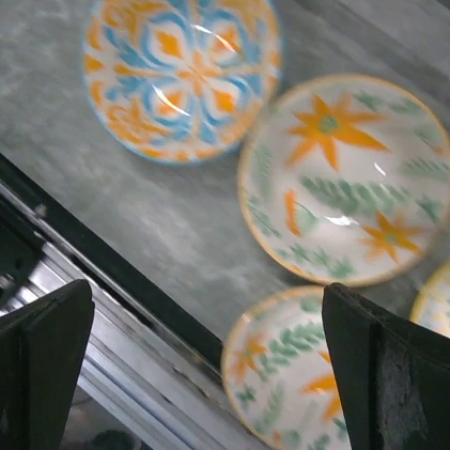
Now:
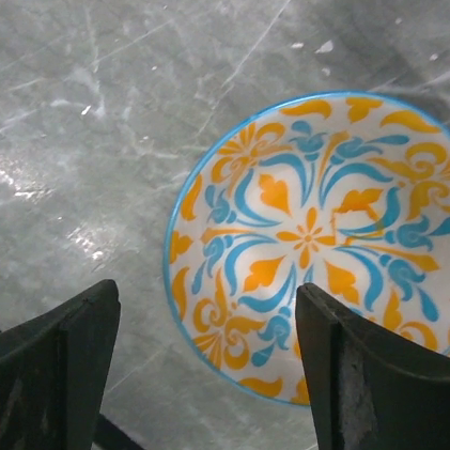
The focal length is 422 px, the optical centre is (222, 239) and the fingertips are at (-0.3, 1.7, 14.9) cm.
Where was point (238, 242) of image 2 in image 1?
[149, 81]
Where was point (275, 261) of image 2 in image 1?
[177, 93]
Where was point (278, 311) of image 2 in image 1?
[183, 126]
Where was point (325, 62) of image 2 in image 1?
out of view
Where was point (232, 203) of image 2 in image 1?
[139, 52]
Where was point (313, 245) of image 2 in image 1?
[202, 78]
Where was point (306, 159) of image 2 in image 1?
[182, 15]
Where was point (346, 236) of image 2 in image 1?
[222, 68]
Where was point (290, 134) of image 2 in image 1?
out of view
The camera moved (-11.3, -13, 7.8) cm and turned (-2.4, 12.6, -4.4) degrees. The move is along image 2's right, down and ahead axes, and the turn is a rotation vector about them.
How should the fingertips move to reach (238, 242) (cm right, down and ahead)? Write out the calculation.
Match in image 1: (149, 81)
Lens distortion: small
Without the rotation = (149, 81) rotated by (2.4, -12.6, 4.4) degrees = (60, 40)
Disparity in y = 40 - 242 = -202 px
Pixels from centre = 40 - 239 = -199 px
Depth = (focal length * move down - pixels from centre * move ahead) / disparity = (422 * (-13) - (-199) * 7.8) / (-202) = (-5486 - (-1552.2)) / (-202) = -3933.8 / (-202) = 19.5 cm
Right of the camera = (x - centre x) * depth / focal length = (238 - 222) * 19.5 / 422 = 0.7 cm
Down from the camera = (y - centre y) * depth / focal length = (242 - 239) * 19.5 / 422 = 0.1 cm
From the fingertips = (right, down, depth) - fingertips = (0.7, 0.1, 19.5) - (-0.3, 1.7, 14.9) = (1.0, -1.6, 4.6) cm
Between the fingers? no
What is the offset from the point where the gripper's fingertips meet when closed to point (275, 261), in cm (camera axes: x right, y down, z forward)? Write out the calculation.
Match in image 1: (177, 93)
Lens distortion: small
Without the rotation = (177, 93) rotated by (2.4, -12.6, 4.4) degrees = (91, 58)
Disparity in y = 58 - 261 = -203 px
Pixels from centre = 58 - 239 = -181 px
Depth = (focal length * move down - pixels from centre * move ahead) / disparity = (422 * (-13) - (-181) * 7.8) / (-203) = (-5486 - (-1411.8)) / (-203) = -4074.2 / (-203) = 20.1 cm
Right of the camera = (x - centre x) * depth / focal length = (275 - 222) * 20.1 / 422 = 2.5 cm
Down from the camera = (y - centre y) * depth / focal length = (261 - 239) * 20.1 / 422 = 1.0 cm
From the fingertips = (right, down, depth) - fingertips = (2.5, 1.0, 20.1) - (-0.3, 1.7, 14.9) = (2.8, -0.7, 5.2) cm
Between the fingers? no
